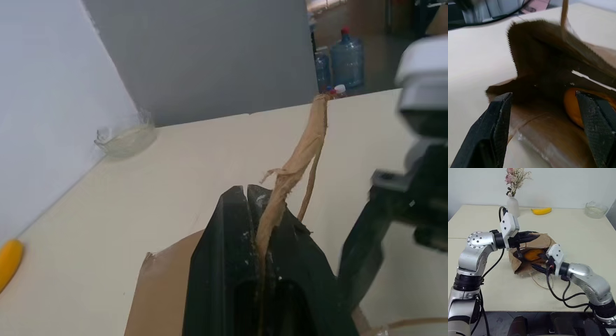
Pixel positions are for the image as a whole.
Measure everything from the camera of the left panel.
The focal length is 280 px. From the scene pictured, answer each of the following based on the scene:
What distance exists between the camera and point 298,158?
6.9 cm

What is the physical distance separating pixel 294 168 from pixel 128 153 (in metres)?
0.730

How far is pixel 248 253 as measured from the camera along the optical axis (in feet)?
0.196

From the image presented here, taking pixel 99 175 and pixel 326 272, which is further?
pixel 99 175

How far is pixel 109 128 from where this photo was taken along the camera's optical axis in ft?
2.764

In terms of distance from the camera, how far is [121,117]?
89.1 cm

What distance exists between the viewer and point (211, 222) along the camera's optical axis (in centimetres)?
7.3

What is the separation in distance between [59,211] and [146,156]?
23.2 cm

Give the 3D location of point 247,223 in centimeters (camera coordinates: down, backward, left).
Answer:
(1.3, -6.6, -0.6)

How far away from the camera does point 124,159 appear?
0.734 m

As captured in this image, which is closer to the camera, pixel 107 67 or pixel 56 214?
pixel 56 214

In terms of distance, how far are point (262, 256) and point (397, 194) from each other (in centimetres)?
12.4

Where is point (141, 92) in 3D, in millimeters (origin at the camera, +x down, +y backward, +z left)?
(-250, -915, 273)

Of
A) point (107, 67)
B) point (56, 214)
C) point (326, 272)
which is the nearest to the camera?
point (326, 272)

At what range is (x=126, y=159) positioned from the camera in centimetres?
73.1

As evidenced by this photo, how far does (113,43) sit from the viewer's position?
0.841 metres

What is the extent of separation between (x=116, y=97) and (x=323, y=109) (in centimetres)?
91.0
